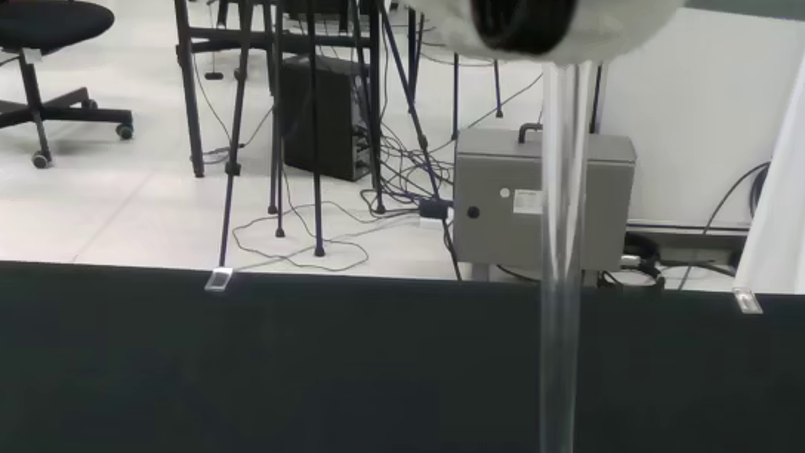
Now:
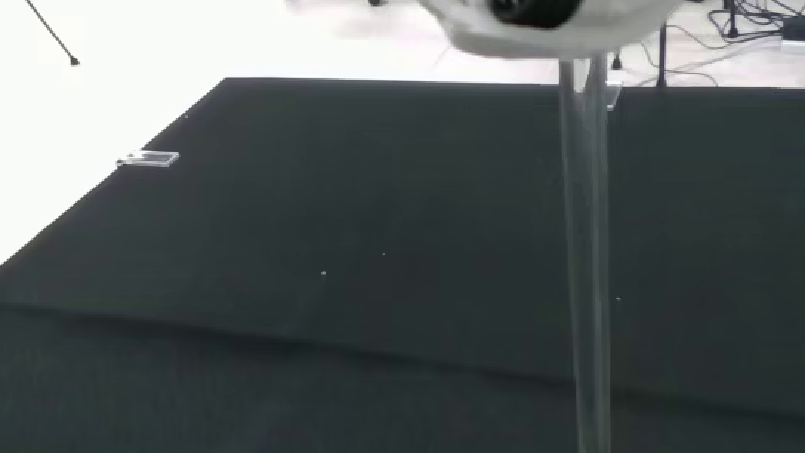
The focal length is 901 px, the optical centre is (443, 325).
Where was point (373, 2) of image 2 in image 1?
[38, 164]
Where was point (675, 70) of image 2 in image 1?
[331, 240]
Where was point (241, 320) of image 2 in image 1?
out of view
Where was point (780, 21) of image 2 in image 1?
[418, 201]
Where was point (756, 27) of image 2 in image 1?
[400, 205]
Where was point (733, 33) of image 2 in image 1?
[380, 209]
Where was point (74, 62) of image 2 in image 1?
out of view
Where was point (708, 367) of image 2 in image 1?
out of view
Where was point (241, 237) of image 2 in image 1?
out of view
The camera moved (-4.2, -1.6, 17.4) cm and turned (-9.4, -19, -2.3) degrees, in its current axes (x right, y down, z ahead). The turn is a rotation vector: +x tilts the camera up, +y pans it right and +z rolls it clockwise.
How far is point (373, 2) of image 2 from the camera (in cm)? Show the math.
In image 1: (38, 164)
Lens distortion: small
Corrected for the turn = (38, 164) rotated by (9.4, 19, 2.3) degrees = (361, 15)
Disparity in y = 15 − 2 = 13 px
Pixels from centre = 15 − 325 = -310 px
Depth = (focal length × move down − pixels from centre × move ahead) ÷ disparity = (901 × (-1.6) − (-310) × 17.4) ÷ 13 = (-1441.6 − (-5394)) ÷ 13 = 3952.4 ÷ 13 = 304.0 cm
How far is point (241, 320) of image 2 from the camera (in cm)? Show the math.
In image 1: out of view, so can't triangulate
Estimated depth ≈ 52.2 cm
